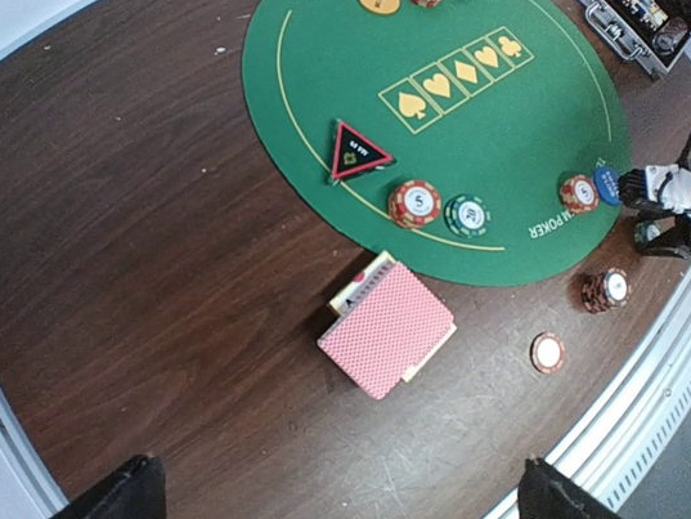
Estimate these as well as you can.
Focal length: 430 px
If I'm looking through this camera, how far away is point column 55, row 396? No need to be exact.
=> 12 in
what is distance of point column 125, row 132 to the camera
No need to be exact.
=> 14 in
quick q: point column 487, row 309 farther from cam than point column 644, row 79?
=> no
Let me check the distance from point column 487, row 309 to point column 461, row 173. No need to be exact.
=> 5 in
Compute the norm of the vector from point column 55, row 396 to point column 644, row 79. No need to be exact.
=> 33 in
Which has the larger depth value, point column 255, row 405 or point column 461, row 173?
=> point column 461, row 173
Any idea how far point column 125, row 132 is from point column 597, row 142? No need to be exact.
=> 21 in
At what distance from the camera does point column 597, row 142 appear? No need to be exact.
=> 18 in
